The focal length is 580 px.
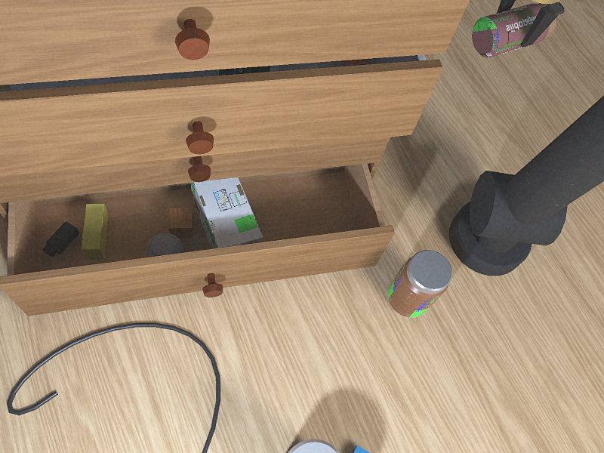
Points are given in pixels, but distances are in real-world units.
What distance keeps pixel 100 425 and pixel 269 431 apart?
0.702 ft

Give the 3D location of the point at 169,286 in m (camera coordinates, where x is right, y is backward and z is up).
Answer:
(-0.179, -0.784, -0.081)

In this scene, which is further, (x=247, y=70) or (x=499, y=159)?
(x=499, y=159)

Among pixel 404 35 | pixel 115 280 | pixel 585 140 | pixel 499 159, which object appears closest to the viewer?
pixel 404 35

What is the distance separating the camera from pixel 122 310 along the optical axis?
0.806 m

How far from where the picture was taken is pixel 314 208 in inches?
35.62

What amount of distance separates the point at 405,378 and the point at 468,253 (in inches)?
8.36

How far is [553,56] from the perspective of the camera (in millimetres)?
1135

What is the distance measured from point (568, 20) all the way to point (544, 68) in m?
0.158

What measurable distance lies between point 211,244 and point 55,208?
238 millimetres

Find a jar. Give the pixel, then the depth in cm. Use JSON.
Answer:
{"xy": [506, 30], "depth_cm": 89.7}

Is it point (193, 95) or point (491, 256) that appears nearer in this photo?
point (193, 95)

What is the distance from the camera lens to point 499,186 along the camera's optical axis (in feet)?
2.581

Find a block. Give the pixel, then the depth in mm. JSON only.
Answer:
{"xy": [94, 232], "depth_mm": 806}

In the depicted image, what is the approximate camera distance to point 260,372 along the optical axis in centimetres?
79.0

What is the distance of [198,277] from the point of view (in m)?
0.776

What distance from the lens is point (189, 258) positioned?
722 millimetres

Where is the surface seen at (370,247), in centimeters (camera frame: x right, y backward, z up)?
(9.4, -80.2, -2.9)

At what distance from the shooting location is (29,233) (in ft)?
2.630
